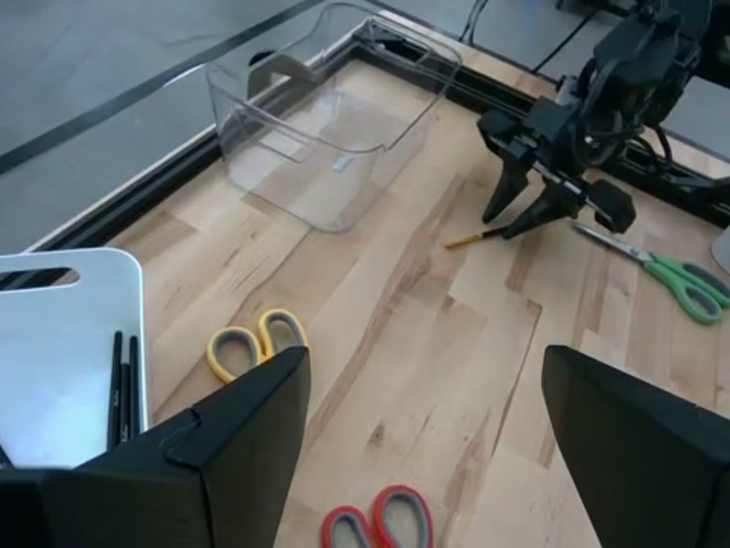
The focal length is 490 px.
Am I, at my fingertips, closer than 0.25 m to the white bin at [32, 353]?

No

